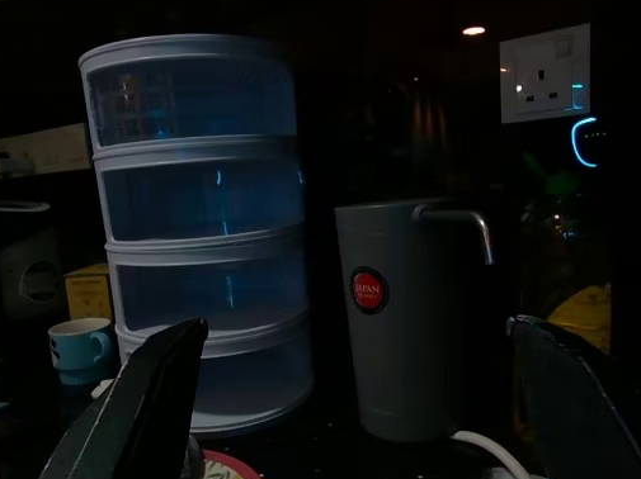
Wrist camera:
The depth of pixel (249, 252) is 57.4 centimeters.
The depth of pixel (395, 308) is 50.5 centimeters.
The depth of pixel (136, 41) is 53.7 centimeters.
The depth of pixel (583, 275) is 46.9 centimeters.
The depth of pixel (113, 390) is 7.7 centimeters.
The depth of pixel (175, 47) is 53.2 centimeters.
